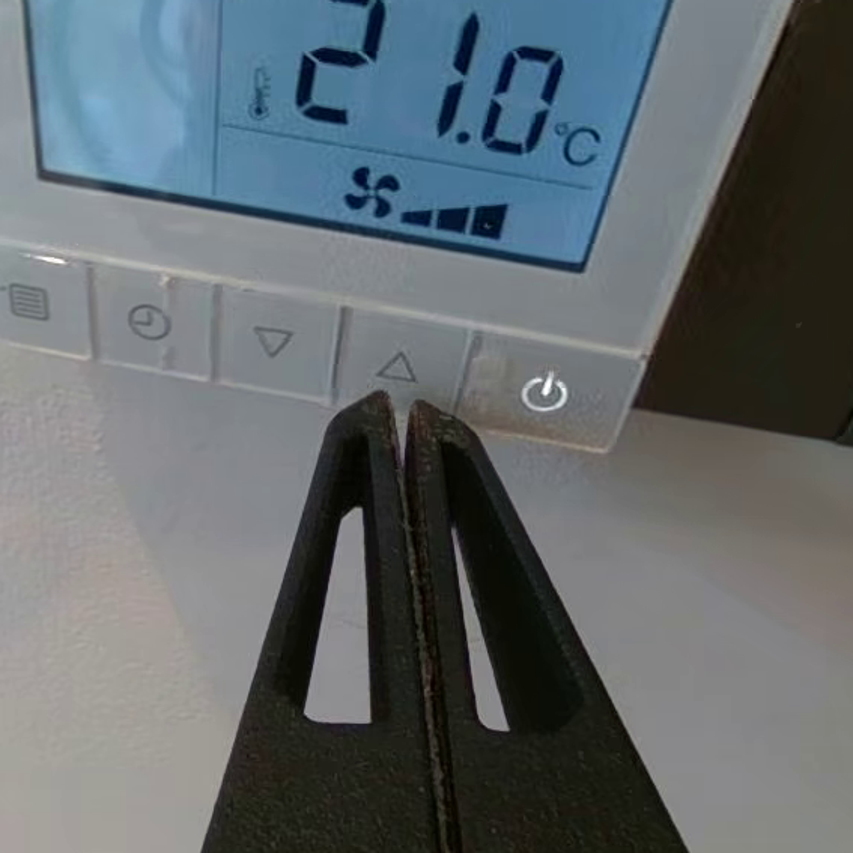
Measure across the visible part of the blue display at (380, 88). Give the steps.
Real span ≈ 6.3 cm
Endpoints: (33, 88), (643, 88)
Span in the image = 643 - 33 = 610 px
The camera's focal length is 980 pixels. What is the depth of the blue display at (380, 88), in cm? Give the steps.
Distance from the camera = focal length · real span / span in the image = 980 · 6.3 / 610 = 10.1 cm
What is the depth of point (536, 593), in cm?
9.7
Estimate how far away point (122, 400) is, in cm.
15.4
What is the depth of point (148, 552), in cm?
17.6
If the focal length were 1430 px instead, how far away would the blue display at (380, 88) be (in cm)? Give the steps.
Distance from the camera = focal length · real span / span in the image = 1430 · 6.3 / 610 = 14.8 cm
